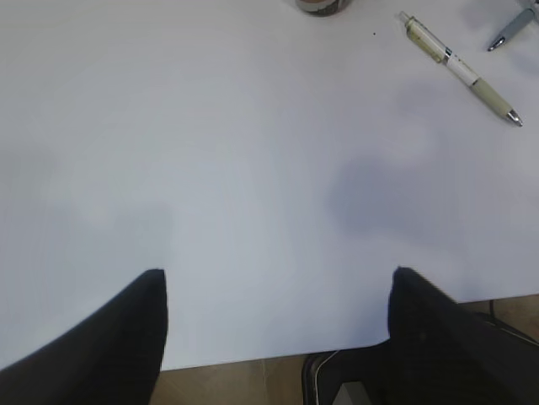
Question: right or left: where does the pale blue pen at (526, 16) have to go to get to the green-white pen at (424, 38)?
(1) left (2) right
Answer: 1

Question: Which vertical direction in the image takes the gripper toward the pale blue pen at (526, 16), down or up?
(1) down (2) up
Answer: 2

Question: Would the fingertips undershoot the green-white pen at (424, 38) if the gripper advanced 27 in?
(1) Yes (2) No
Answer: 2

